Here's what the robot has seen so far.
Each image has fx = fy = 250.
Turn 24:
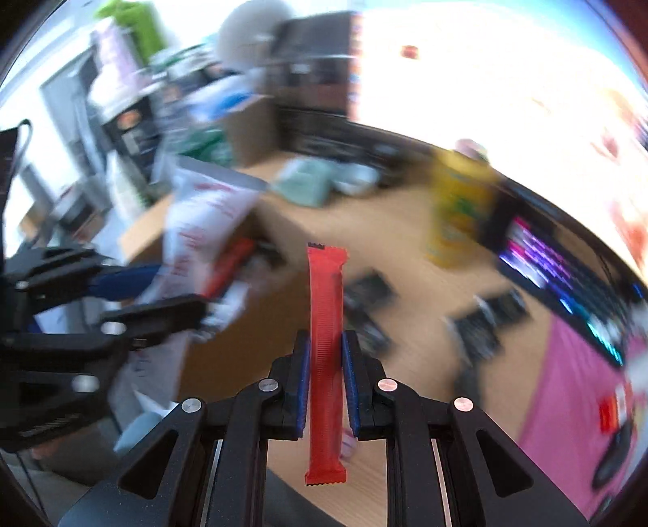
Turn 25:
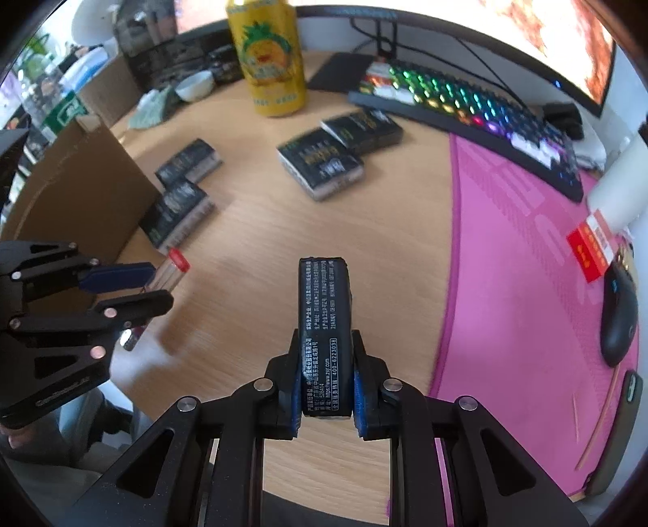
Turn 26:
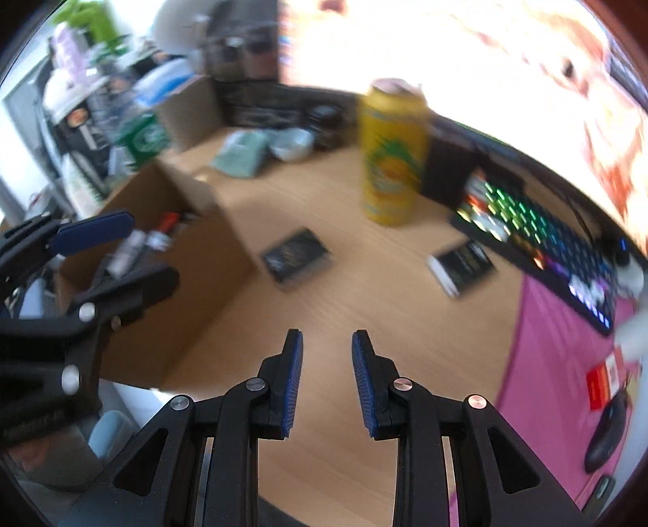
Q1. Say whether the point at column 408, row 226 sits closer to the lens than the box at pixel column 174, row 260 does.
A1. no

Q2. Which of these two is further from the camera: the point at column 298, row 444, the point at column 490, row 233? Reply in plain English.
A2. I'd go with the point at column 490, row 233.

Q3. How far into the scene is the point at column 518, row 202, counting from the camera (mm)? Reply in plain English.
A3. Around 244 millimeters.

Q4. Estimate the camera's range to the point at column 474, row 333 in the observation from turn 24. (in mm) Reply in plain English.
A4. 241 millimeters.

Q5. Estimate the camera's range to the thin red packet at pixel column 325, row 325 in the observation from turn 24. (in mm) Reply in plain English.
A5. The camera is 116 millimeters from the thin red packet at pixel column 325, row 325 in the observation from turn 24.

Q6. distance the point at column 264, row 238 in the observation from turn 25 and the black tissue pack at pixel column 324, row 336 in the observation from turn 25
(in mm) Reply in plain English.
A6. It comes to 120 millimeters.

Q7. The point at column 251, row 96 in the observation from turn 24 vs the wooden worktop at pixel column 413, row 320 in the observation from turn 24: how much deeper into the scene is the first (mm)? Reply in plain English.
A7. 184 millimeters, approximately.

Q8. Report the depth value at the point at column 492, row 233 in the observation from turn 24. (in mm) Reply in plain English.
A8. Roughly 316 millimeters.

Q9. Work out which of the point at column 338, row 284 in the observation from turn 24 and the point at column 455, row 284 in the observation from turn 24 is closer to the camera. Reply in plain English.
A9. Going with the point at column 338, row 284 in the observation from turn 24.

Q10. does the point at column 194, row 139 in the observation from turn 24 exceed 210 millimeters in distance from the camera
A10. yes

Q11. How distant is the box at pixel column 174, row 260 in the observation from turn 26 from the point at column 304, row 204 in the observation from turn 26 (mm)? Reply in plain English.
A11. Straight line: 209 millimeters.

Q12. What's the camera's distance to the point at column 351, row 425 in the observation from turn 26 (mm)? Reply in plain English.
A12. About 201 millimeters from the camera.

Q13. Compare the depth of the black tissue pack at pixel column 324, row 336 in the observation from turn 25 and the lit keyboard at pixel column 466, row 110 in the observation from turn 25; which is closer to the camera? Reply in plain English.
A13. That would be the black tissue pack.

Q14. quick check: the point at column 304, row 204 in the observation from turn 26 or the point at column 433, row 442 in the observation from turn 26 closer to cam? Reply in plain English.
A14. I'd say the point at column 433, row 442 in the observation from turn 26.

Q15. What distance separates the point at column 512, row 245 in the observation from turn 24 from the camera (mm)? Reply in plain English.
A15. The camera is 289 millimeters from the point at column 512, row 245 in the observation from turn 24.

